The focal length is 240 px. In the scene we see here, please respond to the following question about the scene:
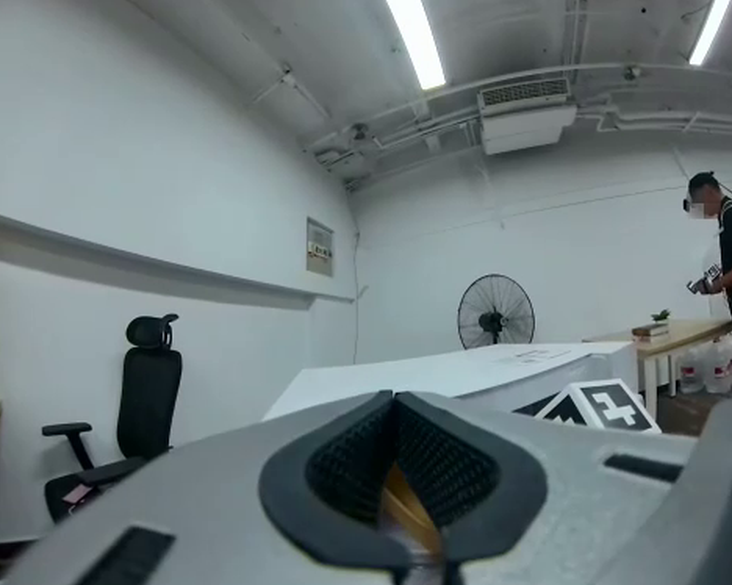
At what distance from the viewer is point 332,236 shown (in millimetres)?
2577

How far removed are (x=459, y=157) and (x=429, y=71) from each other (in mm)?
1411

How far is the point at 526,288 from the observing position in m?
2.05

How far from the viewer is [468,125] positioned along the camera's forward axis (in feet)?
6.84

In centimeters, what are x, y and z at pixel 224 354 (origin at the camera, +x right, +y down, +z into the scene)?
(-95.4, 42.0, 147.5)

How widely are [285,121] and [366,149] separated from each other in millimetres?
930

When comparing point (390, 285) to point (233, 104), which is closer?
point (233, 104)

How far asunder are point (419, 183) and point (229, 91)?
2.21 m

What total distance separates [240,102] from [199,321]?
172.1 centimetres

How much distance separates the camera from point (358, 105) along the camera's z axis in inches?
78.50

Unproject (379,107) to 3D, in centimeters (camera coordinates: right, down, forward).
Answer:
(9.4, -190.2, 201.6)

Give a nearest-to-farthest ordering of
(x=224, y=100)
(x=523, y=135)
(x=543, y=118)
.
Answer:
(x=224, y=100)
(x=543, y=118)
(x=523, y=135)

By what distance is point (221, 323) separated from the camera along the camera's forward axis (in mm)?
1488

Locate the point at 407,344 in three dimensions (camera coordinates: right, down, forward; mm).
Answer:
(448, 582, 2537)

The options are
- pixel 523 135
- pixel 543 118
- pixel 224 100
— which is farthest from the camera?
pixel 523 135

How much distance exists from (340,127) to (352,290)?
178.4 cm

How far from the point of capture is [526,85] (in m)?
1.33

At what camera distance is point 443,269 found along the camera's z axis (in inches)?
96.94

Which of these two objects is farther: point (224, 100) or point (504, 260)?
point (504, 260)

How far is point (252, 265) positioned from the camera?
1.63m

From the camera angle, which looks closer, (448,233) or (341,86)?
(341,86)

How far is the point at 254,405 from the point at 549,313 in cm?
271.8

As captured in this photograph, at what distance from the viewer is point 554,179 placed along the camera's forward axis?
194.4 cm
